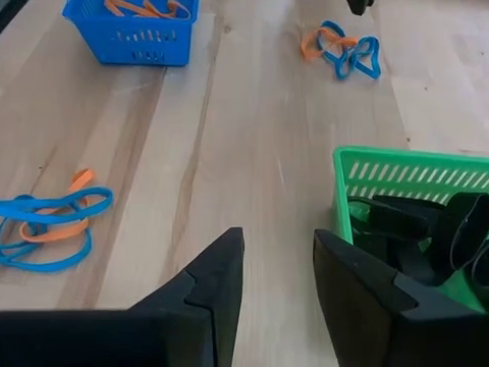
The blue basket at (130,40) is the target. Which way does the green basket at (418,174) have to move in the image to reach it, right or left? -> left
Which way, up or down in the image, would the green basket at (418,174) have to slide to end up at the blue basket at (130,40)? -> up
